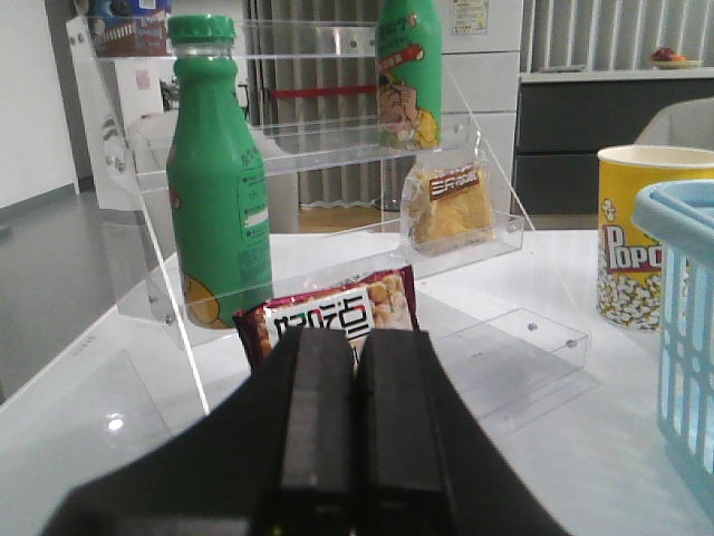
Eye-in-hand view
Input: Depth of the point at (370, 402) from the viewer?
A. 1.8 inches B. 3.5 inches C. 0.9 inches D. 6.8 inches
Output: B
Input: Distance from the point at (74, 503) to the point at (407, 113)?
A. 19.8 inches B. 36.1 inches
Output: A
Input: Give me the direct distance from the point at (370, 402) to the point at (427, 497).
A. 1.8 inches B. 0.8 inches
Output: B
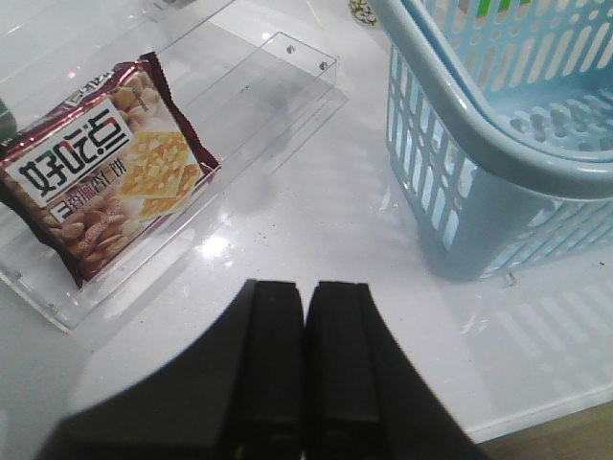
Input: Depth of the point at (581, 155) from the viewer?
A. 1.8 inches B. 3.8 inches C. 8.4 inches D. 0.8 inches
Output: C
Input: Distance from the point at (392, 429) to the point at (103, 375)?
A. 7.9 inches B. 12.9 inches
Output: B
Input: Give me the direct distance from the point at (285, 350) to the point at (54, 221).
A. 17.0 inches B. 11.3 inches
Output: B
